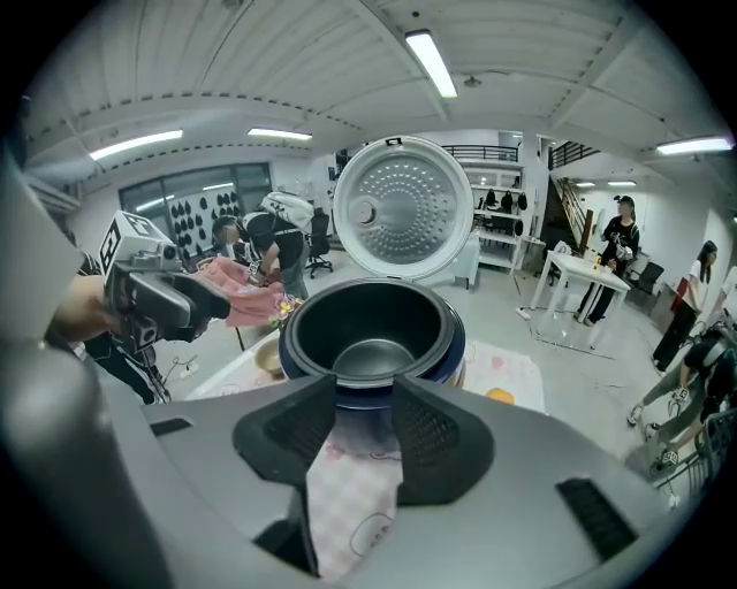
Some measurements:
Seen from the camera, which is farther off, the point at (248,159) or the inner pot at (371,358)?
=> The point at (248,159)
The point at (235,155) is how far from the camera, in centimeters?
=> 270.4 centimeters
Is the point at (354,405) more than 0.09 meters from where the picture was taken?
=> Yes
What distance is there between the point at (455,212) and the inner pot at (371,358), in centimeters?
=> 32.5 centimeters
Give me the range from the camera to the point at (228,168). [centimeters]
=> 280.2 centimeters
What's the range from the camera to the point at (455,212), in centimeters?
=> 26.9 centimeters
